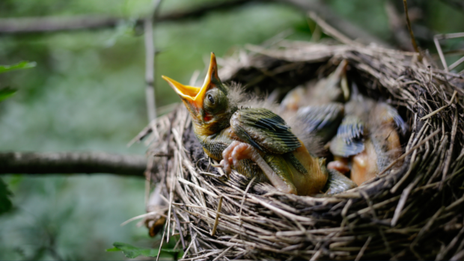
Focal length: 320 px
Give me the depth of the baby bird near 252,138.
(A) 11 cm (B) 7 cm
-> A
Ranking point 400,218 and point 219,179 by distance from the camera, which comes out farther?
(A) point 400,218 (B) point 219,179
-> B
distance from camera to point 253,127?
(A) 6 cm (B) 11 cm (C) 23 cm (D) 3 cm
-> B
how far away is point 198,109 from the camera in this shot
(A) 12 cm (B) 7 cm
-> A
